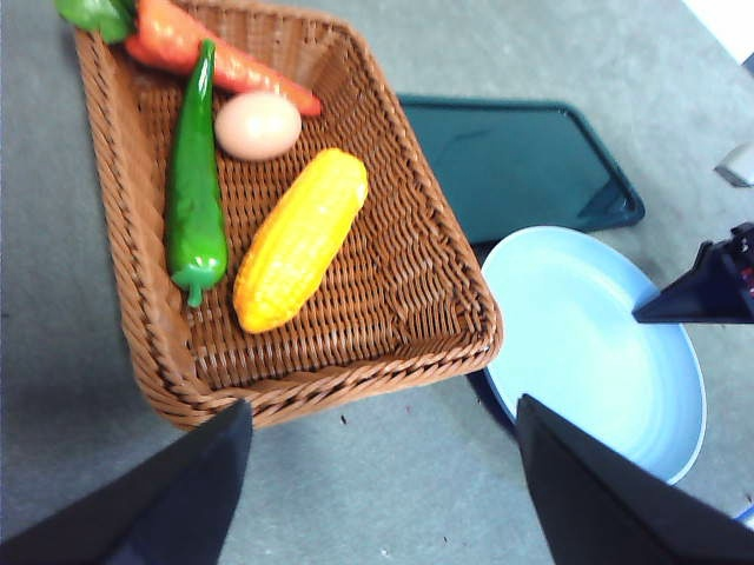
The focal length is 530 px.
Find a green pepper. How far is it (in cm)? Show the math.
Position in the image: (194, 190)
Opposite edges: (168, 175), (217, 173)
Apparent size = √((217 - 168)² + (175 - 173)²) = 49 px
True size ≈ 2.8 cm
Depth = focal length · true size / apparent size = 530 · 2.8 / 49 = 30.3 cm
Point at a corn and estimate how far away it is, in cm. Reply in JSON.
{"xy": [301, 239], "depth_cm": 30.1}
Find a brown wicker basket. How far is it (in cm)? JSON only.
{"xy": [436, 319], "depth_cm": 33.8}
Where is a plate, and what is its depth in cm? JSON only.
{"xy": [589, 341], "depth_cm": 42.9}
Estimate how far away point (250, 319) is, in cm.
28.7
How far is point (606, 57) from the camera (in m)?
0.73
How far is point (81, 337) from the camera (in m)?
0.28
